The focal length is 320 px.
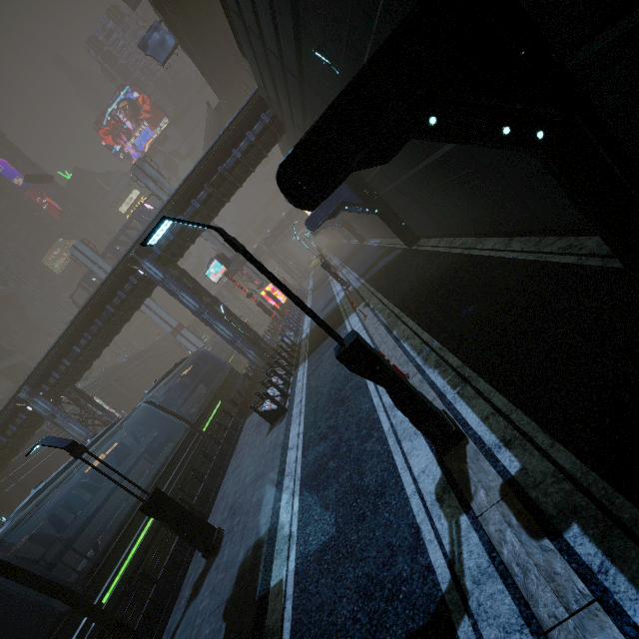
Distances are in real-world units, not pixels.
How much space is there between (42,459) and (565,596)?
147 feet

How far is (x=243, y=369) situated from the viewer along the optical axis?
43000 mm

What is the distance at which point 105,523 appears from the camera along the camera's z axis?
12.7 m

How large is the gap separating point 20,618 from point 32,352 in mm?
83362

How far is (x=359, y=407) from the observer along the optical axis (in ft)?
28.5

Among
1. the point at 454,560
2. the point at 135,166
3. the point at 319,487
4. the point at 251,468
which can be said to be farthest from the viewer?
the point at 135,166

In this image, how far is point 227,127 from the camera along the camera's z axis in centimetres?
1884

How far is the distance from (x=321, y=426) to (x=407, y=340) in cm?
364

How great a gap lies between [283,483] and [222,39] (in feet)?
128

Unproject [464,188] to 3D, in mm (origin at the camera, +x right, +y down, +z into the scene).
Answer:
(4153, -3753, 9133)

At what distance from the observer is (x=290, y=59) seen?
36.0 ft

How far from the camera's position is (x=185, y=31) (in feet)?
87.1

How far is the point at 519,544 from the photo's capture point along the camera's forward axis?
3.55 m

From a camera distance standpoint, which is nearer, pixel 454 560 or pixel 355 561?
pixel 454 560

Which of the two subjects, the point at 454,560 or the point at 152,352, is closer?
the point at 454,560

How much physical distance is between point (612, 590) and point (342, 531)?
13.1 ft

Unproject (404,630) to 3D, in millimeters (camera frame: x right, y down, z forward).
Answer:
(1030, 3751, 3854)

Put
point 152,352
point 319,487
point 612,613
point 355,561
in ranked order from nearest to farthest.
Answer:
point 612,613 < point 355,561 < point 319,487 < point 152,352

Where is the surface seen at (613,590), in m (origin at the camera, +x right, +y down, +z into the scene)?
(2.58, 2.38, 2.81)

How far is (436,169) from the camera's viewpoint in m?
9.02

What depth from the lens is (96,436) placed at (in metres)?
13.6

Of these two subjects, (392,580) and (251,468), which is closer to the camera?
(392,580)

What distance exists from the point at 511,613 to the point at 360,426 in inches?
189
